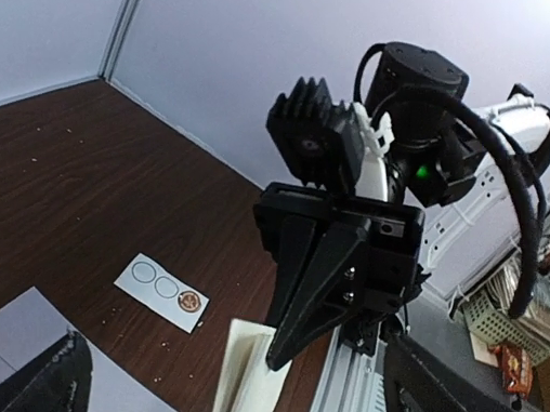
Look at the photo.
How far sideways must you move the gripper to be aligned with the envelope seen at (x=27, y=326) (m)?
0.226 m to the left
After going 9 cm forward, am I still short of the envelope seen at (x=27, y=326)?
Yes
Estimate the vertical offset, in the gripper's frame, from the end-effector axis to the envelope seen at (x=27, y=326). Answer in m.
0.203 m down
